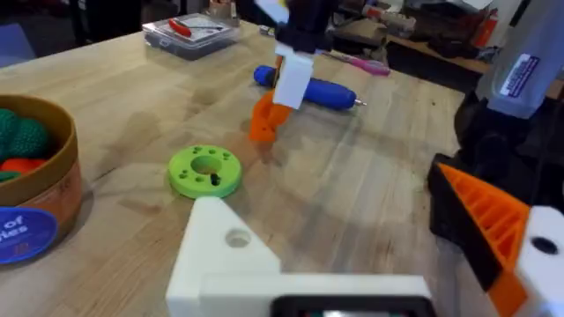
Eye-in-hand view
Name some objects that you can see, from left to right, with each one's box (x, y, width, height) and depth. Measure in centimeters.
dark green textured toy: [0, 108, 48, 55]; 28.4 cm
brown round container: [0, 95, 81, 146]; 25.9 cm
red toy: [0, 158, 47, 15]; 27.7 cm
clear plastic box: [143, 13, 96, 48]; 69.4 cm
green round disc: [168, 145, 73, 53]; 41.0 cm
blue electric screwdriver: [254, 65, 112, 46]; 61.0 cm

